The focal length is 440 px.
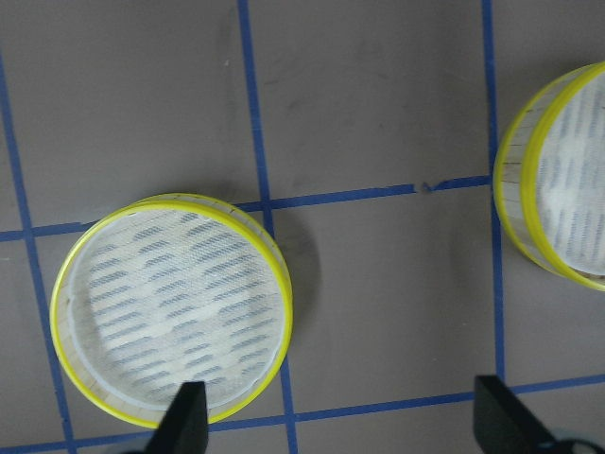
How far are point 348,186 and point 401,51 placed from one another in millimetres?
144

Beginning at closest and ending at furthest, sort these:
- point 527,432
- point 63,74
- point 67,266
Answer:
1. point 527,432
2. point 67,266
3. point 63,74

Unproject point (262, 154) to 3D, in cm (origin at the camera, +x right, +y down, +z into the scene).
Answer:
(-4.7, -7.1, 44.5)

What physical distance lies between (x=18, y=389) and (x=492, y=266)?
0.534 meters

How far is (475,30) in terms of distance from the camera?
0.435m

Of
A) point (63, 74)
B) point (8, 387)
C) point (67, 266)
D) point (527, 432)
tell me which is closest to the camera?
point (527, 432)

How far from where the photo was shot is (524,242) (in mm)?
441

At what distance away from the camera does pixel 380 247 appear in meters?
0.464

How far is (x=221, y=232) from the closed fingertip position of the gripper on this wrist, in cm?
28.7

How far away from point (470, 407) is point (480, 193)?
243mm

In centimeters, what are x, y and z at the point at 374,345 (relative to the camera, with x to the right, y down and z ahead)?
(7.3, 13.4, 48.0)

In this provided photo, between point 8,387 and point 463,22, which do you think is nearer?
point 463,22

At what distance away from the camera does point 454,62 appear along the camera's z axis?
43.9cm

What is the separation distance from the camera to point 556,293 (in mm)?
481

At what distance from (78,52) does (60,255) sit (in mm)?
205

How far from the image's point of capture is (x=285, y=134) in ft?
1.453

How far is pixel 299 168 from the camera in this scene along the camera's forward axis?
0.448 meters

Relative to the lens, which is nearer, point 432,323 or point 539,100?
point 539,100

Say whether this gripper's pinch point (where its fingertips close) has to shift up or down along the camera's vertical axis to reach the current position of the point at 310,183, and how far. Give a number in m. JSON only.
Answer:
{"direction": "up", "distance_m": 0.102}

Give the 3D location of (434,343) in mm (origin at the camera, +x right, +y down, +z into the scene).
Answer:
(140, 132, 483)

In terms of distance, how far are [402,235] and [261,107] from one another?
197 millimetres

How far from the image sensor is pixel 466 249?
469mm

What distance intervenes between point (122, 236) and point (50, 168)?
110mm

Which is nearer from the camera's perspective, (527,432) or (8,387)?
(527,432)

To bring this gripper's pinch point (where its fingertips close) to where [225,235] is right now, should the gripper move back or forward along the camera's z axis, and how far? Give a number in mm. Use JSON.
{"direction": "forward", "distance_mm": 266}

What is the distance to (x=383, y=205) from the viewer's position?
45.7 centimetres

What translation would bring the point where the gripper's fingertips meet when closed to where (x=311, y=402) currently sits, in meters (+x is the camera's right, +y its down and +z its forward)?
(-0.007, 0.139, 0.328)
